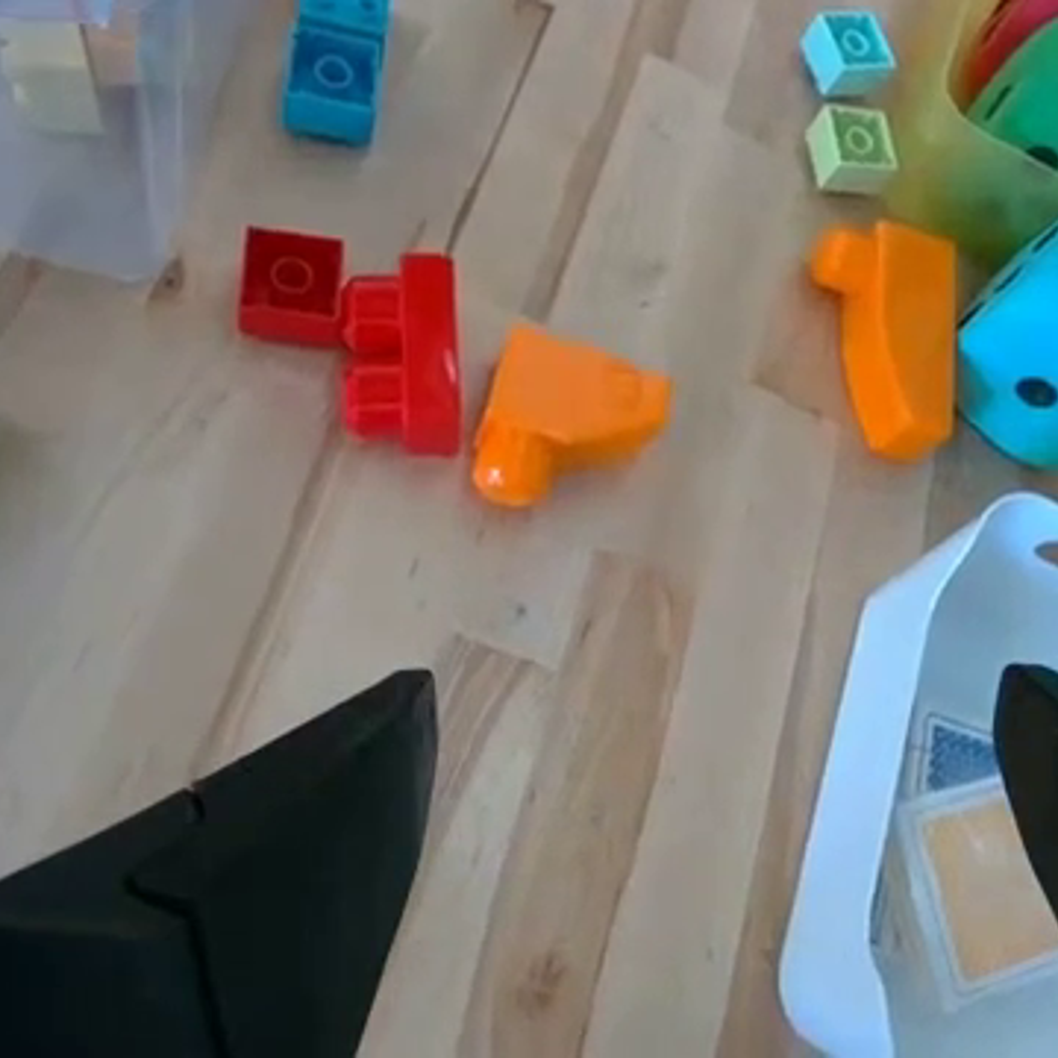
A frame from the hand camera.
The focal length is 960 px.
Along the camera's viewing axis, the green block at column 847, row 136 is 42.7 centimeters out.
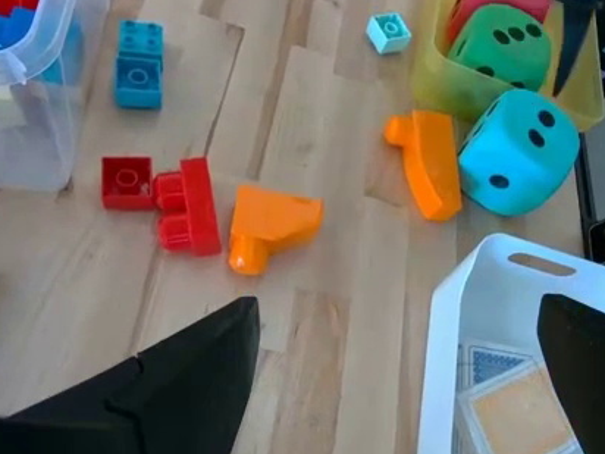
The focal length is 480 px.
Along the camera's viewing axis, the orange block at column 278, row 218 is 33.9 centimeters out.
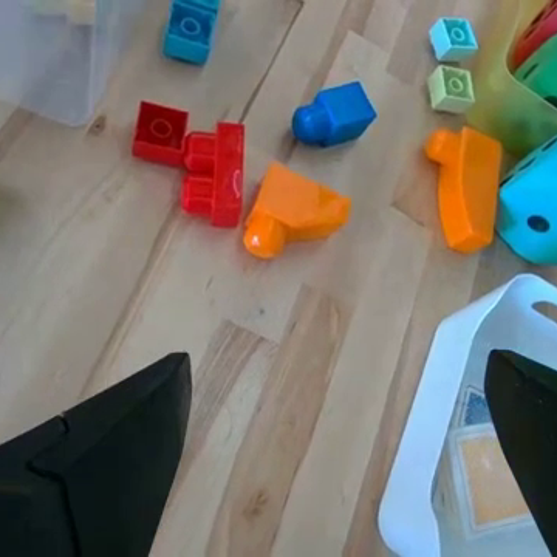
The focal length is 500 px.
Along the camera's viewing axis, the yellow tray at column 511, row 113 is 42.1 centimeters out.
